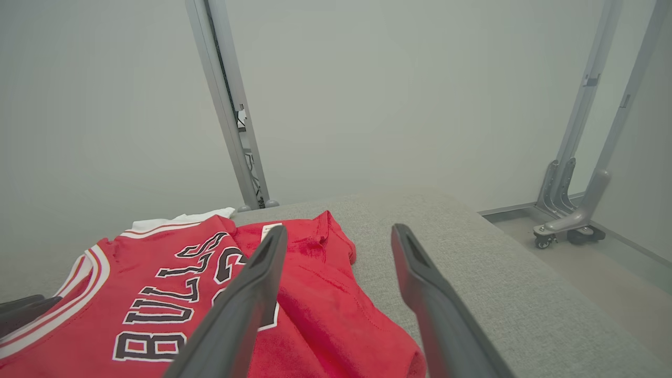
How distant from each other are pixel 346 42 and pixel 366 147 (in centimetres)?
25.2

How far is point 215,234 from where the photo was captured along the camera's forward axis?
0.969 feet

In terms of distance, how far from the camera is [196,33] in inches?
20.57

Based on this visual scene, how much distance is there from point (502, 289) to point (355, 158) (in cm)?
52.5

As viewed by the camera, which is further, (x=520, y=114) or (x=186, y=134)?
(x=520, y=114)

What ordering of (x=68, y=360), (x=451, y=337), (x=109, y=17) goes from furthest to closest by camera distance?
(x=109, y=17) > (x=68, y=360) > (x=451, y=337)

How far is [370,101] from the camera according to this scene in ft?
2.129

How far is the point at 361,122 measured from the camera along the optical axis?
2.203 feet

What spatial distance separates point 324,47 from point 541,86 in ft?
2.006

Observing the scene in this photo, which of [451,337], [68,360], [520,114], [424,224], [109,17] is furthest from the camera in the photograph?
[520,114]

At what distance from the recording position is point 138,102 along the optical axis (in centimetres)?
55.6

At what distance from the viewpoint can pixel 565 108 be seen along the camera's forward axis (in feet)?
2.457

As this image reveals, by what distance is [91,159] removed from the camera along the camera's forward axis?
23.12 inches

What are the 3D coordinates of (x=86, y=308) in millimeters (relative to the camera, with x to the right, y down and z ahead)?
(-243, 96, 243)

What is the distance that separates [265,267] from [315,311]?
4.75 inches

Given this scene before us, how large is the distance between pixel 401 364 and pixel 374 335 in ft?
0.082

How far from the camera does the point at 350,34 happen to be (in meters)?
0.572

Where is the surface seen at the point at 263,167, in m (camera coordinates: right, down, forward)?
(-0.192, -0.114, 0.688)

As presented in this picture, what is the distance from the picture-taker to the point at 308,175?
0.717 meters

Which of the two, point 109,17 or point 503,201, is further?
point 503,201

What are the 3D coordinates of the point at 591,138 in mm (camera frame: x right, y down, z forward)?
(773, -219, 754)

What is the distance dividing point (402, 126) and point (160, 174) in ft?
2.065

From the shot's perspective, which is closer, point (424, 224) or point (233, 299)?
point (233, 299)
